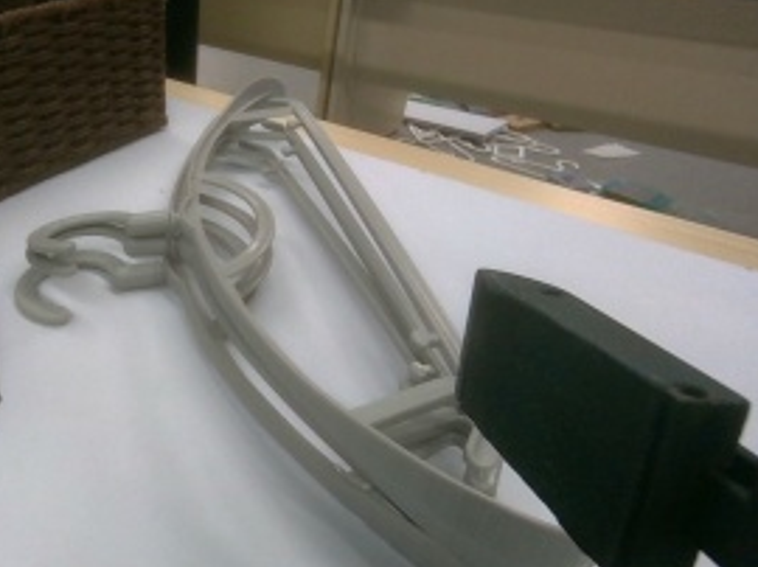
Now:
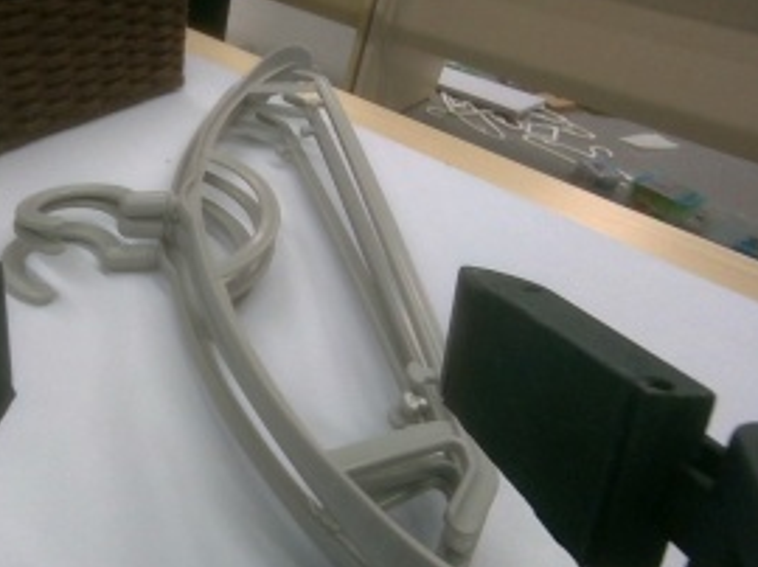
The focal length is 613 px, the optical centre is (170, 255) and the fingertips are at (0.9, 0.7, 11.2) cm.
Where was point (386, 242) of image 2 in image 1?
[378, 237]
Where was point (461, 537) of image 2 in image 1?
[481, 472]
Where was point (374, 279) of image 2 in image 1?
[371, 272]
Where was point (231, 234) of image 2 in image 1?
[230, 247]
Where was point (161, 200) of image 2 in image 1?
[162, 218]
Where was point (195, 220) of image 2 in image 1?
[197, 230]
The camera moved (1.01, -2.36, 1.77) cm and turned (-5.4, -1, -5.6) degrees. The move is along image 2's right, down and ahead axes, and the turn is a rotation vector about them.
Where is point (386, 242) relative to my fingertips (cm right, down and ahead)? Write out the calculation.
Same point in image 1: (378, 237)
Lens distortion: small
With the camera's turn undone = (378, 237) rotated by (5.4, 1, 5.6) degrees = (395, 200)
Disparity in y = 200 - 242 = -42 px
Pixels from centre = 200 - 255 = -55 px
Depth = (focal length * move down - pixels from centre * move ahead) / disparity = (613 * (-2.36) - (-55) * 1.77) / (-42) = (-1446.68 - (-97.35)) / (-42) = -1349.33 / (-42) = 32.1 cm
Right of the camera = (x - centre x) * depth / focal length = (386 - 170) * 32.1 / 613 = 11.3 cm
Down from the camera = (y - centre y) * depth / focal length = (242 - 255) * 32.1 / 613 = -0.7 cm
From the fingertips = (right, down, depth) - fingertips = (11.3, -0.7, 32.1) - (0.9, 0.7, 11.2) = (10.4, -1.4, 20.9) cm
Between the fingers? no
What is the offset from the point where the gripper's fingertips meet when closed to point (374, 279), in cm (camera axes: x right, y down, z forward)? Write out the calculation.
Same point in image 1: (371, 272)
Lens distortion: small
With the camera's turn undone = (371, 272) rotated by (5.4, 1, 5.6) degrees = (383, 234)
Disparity in y = 234 - 279 = -45 px
Pixels from centre = 234 - 255 = -21 px
Depth = (focal length * move down - pixels from centre * move ahead) / disparity = (613 * (-2.36) - (-21) * 1.77) / (-45) = (-1446.68 - (-37.17)) / (-45) = -1409.51 / (-45) = 31.3 cm
Right of the camera = (x - centre x) * depth / focal length = (374 - 170) * 31.3 / 613 = 10.4 cm
Down from the camera = (y - centre y) * depth / focal length = (279 - 255) * 31.3 / 613 = 1.2 cm
From the fingertips = (right, down, depth) - fingertips = (10.4, 1.2, 31.3) - (0.9, 0.7, 11.2) = (9.5, 0.5, 20.1) cm
Between the fingers? no
